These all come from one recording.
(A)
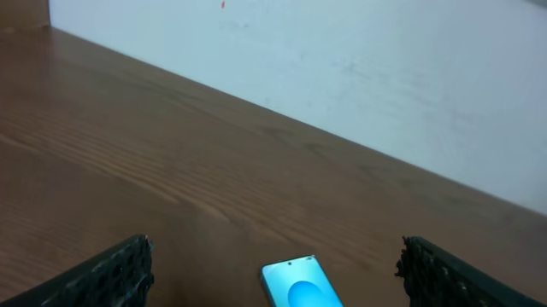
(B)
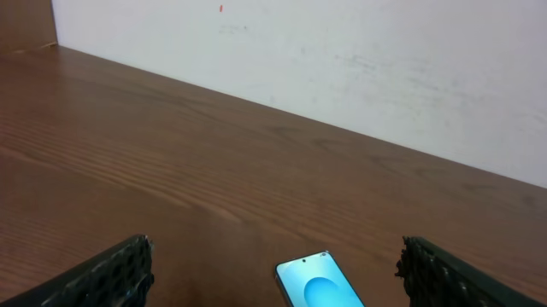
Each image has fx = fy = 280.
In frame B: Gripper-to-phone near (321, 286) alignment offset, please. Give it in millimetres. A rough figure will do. Correction is 44 millimetres to the right and 159 millimetres down.
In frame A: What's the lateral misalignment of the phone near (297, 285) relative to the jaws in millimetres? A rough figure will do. 22 millimetres to the right, approximately.
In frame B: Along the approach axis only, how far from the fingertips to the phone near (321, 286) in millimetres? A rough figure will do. The phone near (321, 286) is 111 millimetres ahead.
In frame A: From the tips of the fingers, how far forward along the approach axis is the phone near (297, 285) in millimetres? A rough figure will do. That'd be 112 millimetres.
